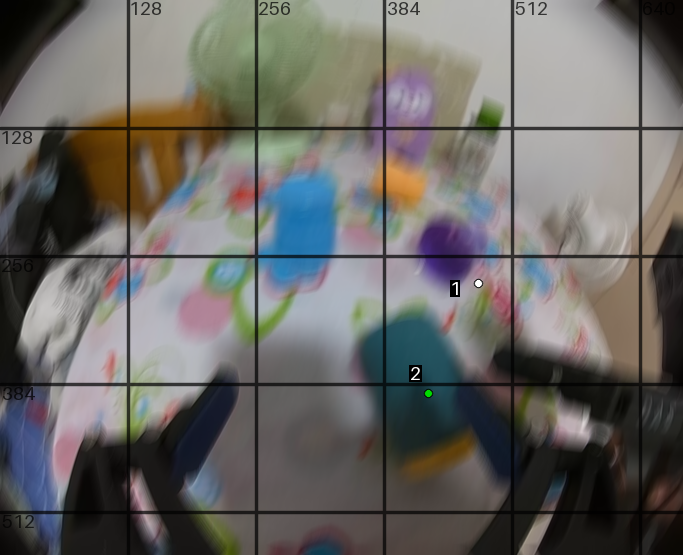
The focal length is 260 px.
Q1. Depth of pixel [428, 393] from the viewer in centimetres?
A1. 14.9

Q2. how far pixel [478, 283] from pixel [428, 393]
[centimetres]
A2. 19.9

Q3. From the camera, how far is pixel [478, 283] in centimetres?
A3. 29.3

